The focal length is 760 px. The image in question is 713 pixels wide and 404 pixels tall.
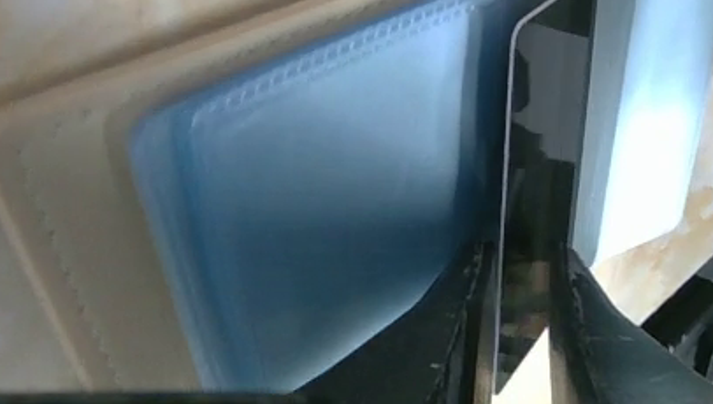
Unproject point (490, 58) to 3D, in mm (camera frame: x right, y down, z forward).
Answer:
(24, -26, 134)

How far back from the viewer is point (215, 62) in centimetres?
10.3

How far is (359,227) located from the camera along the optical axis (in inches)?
5.19

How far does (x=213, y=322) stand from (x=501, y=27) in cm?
6.8

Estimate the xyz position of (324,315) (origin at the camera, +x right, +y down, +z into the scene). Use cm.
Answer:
(-0.5, 2.0, 13.7)

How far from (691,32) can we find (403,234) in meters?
0.10

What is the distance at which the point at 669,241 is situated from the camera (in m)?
0.25

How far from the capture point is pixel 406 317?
0.10 meters

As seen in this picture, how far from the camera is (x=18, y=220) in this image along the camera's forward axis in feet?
0.32

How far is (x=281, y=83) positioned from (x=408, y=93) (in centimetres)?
2.5

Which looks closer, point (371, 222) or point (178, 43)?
point (178, 43)

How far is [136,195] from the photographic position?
105mm

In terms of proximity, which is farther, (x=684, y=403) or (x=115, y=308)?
(x=115, y=308)

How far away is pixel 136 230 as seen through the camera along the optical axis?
0.352 ft

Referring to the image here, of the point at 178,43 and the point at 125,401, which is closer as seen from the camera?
the point at 125,401

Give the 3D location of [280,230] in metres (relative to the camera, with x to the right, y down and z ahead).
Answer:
(-0.011, 0.004, 0.121)

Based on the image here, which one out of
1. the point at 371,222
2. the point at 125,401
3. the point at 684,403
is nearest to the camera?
the point at 125,401

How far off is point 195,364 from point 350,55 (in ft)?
0.18

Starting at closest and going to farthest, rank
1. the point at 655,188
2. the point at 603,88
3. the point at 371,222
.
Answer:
the point at 371,222
the point at 603,88
the point at 655,188

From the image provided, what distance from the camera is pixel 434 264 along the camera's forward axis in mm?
151

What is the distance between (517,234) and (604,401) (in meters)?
0.09

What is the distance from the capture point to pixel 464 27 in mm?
126

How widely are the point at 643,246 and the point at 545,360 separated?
5.0cm
